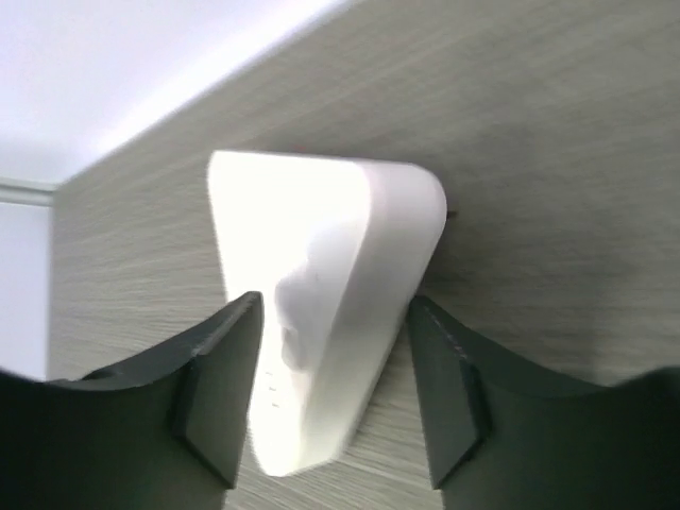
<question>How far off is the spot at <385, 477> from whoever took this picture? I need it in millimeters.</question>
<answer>167</answer>
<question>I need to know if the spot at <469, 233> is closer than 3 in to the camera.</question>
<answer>No</answer>
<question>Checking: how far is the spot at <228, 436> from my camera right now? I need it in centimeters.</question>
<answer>10.8</answer>
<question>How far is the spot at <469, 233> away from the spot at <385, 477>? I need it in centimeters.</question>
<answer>10.3</answer>
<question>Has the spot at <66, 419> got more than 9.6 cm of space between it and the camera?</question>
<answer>No</answer>
